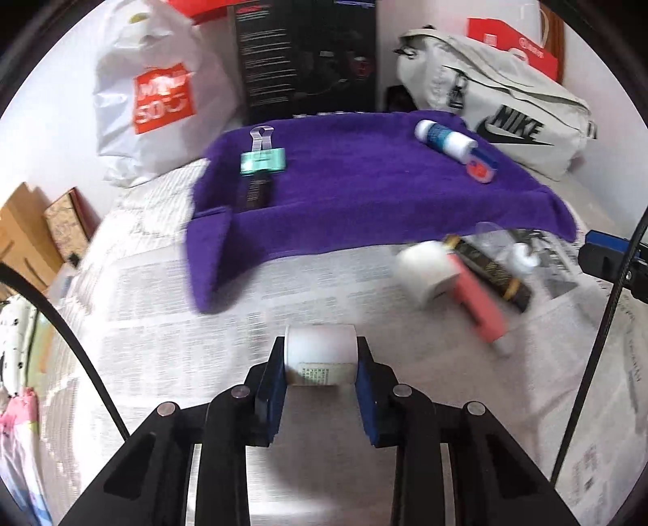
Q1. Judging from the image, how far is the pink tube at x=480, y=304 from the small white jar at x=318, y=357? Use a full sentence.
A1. From the pink tube at x=480, y=304 to the small white jar at x=318, y=357 it is 10.1 cm.

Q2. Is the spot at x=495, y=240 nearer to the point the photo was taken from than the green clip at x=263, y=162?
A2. Yes

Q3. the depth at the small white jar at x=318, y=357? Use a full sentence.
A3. In this image, the depth of the small white jar at x=318, y=357 is roughly 10.0 cm.

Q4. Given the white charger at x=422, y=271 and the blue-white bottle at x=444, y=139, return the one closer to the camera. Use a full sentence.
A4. In this photo, of the white charger at x=422, y=271 and the blue-white bottle at x=444, y=139, the one closer to the camera is the white charger.

